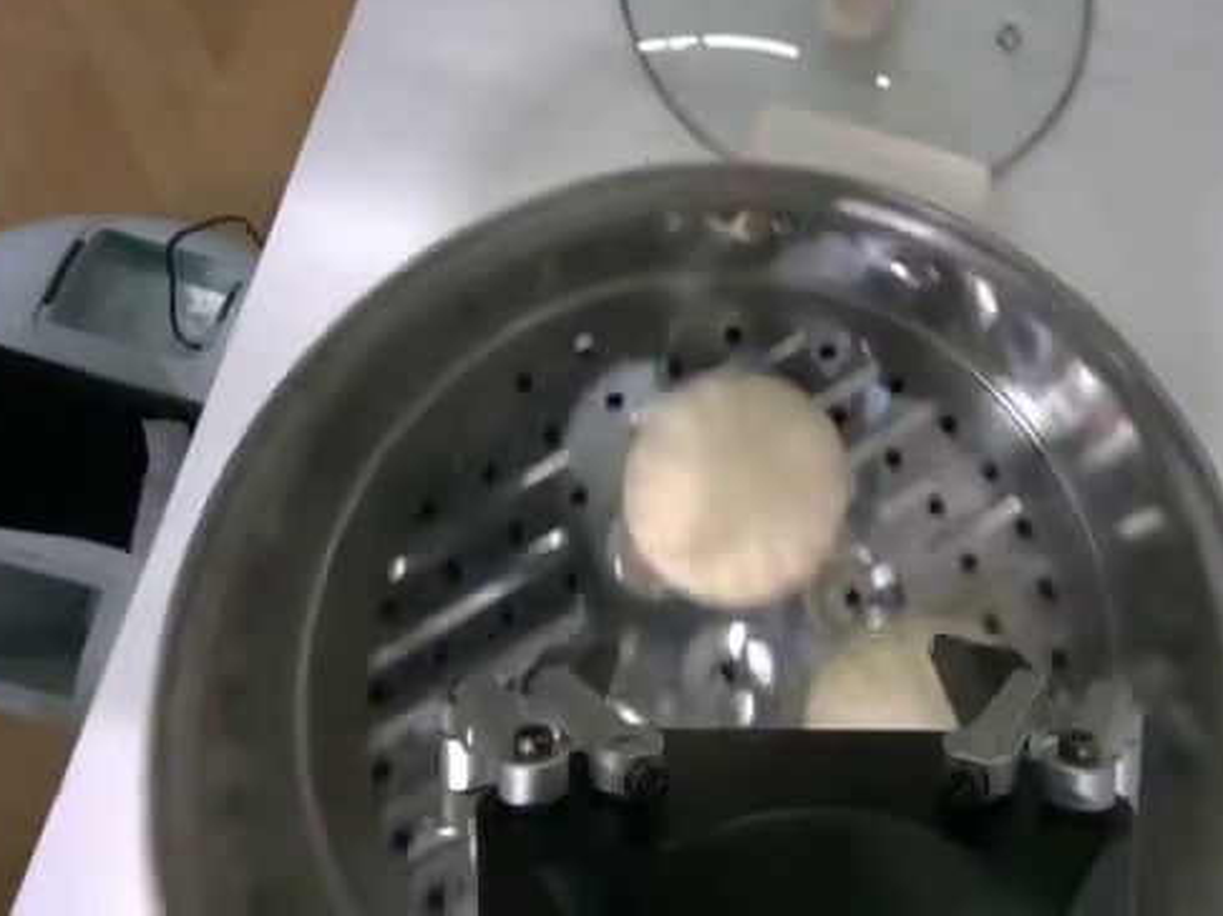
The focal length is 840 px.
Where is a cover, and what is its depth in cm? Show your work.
Location: (856, 54)
Edge pixels: (650, 83), (1078, 83)
Apparent size = 1078 - 650 = 428 px
Actual size ≈ 25.6 cm
Distance = focal length · actual size / apparent size = 840 · 25.6 / 428 = 50.2 cm
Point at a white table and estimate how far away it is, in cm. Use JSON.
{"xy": [466, 104], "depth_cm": 47.6}
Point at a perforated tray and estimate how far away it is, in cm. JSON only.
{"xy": [491, 607], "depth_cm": 28.3}
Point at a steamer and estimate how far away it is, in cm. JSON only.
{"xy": [303, 522], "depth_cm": 25.3}
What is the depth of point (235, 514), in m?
0.216
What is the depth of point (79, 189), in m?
1.168
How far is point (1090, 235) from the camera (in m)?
0.486
